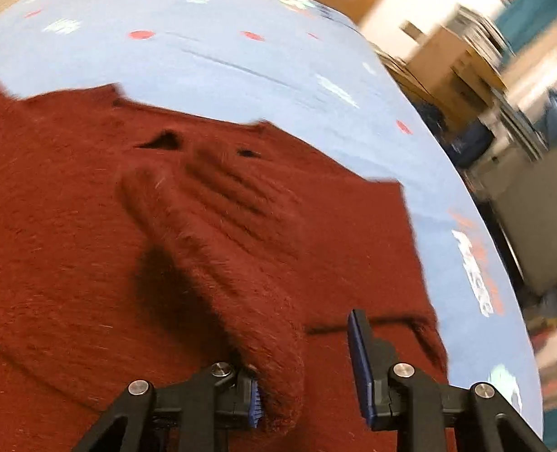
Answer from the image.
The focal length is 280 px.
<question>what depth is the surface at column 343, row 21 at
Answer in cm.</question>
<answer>About 108.3 cm.</answer>
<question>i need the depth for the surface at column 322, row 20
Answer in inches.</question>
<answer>About 37.3 in.</answer>
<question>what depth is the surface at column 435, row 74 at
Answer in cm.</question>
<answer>About 127.4 cm.</answer>
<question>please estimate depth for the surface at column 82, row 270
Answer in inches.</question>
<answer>About 5.9 in.</answer>
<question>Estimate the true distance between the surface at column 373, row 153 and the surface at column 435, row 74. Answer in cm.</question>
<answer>About 135.7 cm.</answer>
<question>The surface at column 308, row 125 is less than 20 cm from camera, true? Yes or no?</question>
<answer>No.</answer>
